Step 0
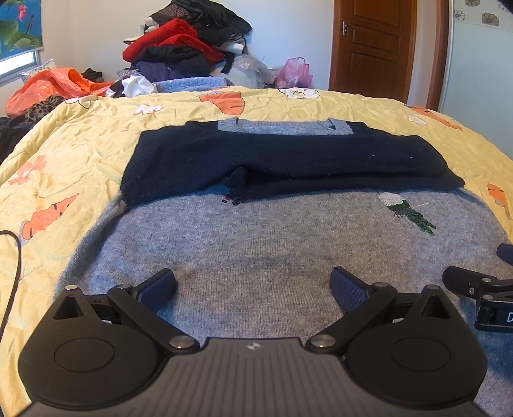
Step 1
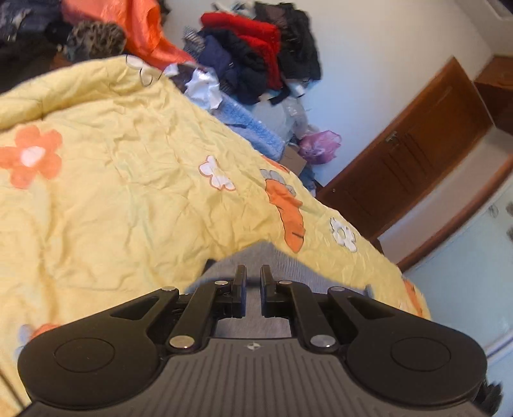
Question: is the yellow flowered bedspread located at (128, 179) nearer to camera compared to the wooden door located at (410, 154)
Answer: yes

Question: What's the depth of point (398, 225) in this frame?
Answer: 2347 mm

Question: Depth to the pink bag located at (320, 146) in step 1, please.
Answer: 1830 mm

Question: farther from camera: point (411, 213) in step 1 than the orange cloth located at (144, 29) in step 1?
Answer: yes

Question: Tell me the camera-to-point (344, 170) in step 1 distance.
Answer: 2207 mm

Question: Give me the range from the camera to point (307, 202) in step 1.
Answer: 521 mm

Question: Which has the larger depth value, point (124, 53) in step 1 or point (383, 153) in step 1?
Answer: point (383, 153) in step 1

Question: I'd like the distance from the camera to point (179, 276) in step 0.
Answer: 142 mm

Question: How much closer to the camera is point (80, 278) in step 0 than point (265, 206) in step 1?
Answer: 259 mm

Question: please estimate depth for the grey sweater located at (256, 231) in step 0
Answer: 174 mm

